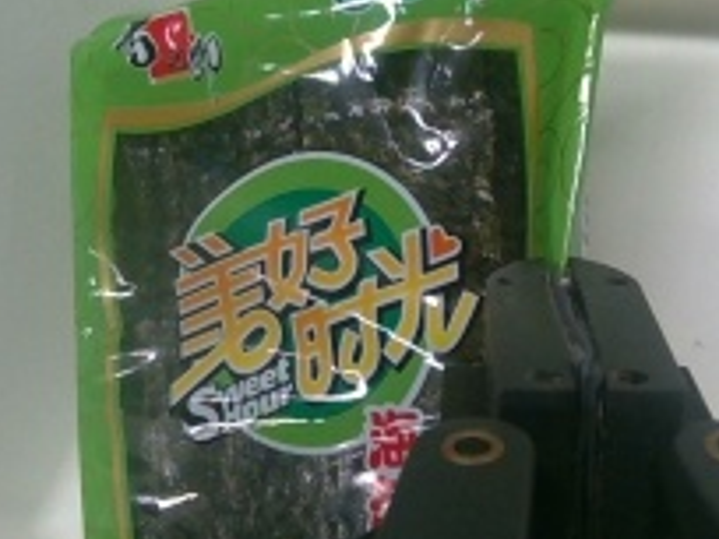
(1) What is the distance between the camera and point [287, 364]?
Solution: 123 millimetres
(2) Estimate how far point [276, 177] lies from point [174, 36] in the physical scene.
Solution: 30 millimetres
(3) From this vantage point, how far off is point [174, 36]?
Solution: 132 millimetres
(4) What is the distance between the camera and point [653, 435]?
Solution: 73 millimetres
